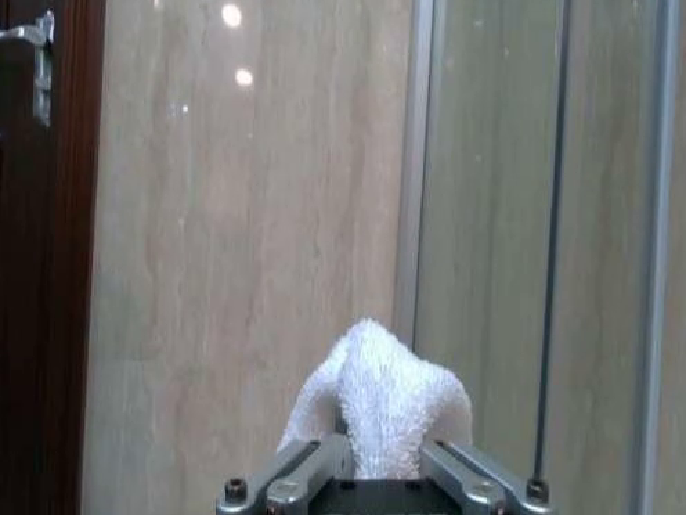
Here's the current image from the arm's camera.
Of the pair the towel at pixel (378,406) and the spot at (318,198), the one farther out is the spot at (318,198).
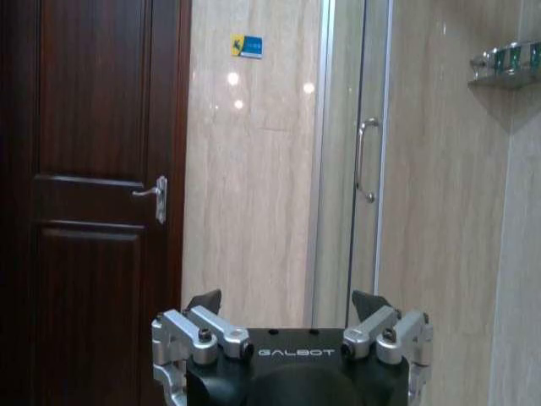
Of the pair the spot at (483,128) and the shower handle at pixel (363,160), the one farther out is the spot at (483,128).
